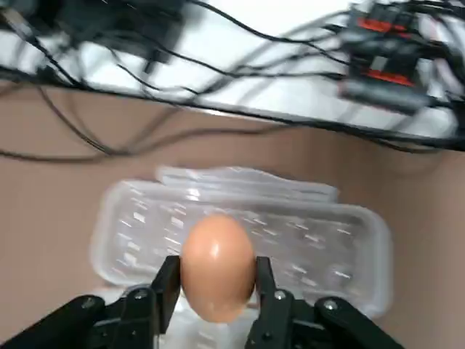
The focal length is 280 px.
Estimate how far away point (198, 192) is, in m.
0.322
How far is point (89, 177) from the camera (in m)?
0.339
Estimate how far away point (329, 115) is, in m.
0.347
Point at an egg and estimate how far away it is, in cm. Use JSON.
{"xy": [216, 254], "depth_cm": 14.8}
